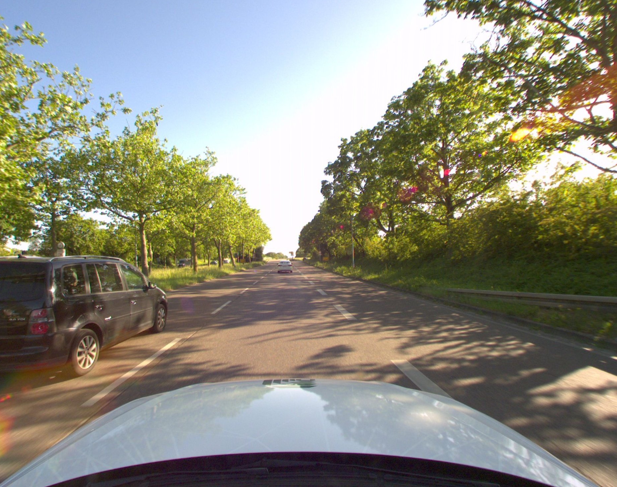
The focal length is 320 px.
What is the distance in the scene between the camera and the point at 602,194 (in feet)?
34.3

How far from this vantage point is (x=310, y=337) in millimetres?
6481

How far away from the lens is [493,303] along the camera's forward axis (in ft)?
30.6

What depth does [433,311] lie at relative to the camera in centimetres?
990

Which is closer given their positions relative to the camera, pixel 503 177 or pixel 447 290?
pixel 447 290

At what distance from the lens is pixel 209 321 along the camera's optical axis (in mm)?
8186

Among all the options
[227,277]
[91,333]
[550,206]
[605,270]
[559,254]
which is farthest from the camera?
[227,277]

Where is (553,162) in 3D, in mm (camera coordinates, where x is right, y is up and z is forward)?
(10487, 3419, 14922)

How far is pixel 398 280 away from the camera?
18.1 m

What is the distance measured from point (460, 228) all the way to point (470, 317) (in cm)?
997

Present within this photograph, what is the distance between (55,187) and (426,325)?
20073 mm

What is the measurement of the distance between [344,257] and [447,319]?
46.8 metres

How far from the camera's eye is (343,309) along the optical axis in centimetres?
1041

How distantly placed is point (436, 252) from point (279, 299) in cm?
1375

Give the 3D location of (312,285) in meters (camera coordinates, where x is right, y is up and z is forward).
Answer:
(0.20, -2.66, 20.47)

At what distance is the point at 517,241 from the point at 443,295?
3937 millimetres

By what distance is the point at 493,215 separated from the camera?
14.5 m

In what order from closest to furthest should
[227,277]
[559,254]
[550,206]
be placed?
1. [559,254]
2. [550,206]
3. [227,277]

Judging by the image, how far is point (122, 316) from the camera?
16.5 ft

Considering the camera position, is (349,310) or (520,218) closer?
(349,310)

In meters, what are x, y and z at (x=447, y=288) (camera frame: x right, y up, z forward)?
(5.11, -1.66, 12.36)

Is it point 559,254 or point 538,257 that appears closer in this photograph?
point 559,254

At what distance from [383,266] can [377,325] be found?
76.9ft
